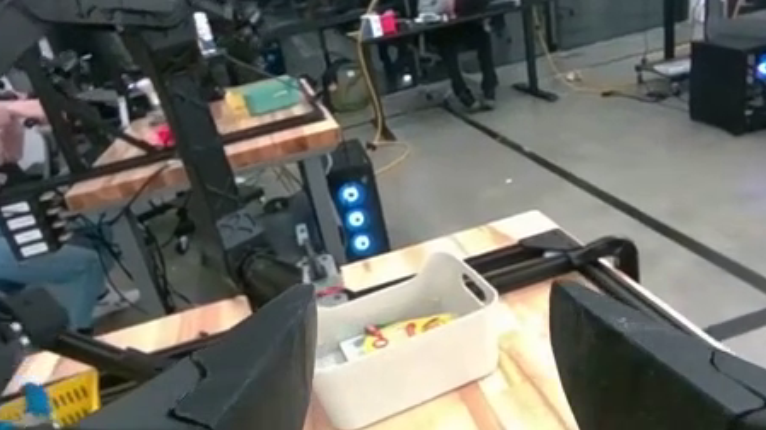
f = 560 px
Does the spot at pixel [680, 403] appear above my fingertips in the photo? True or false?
False
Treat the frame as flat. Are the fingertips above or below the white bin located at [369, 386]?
Above
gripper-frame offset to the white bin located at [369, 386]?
2.9 cm to the left, 25.7 cm down and 31.4 cm forward
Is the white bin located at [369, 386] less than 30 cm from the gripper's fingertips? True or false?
False
